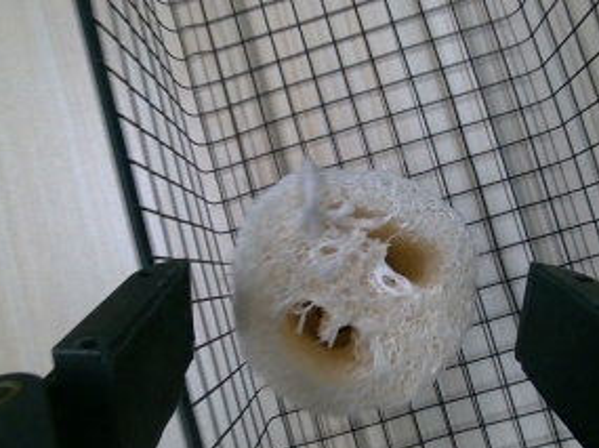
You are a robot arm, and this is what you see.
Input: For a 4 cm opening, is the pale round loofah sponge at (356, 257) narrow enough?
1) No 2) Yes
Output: 1) No
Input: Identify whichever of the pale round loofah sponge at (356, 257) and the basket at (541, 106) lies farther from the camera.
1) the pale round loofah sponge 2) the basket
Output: 2) the basket
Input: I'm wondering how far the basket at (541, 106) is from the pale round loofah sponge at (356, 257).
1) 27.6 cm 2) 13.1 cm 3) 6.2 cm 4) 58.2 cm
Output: 2) 13.1 cm
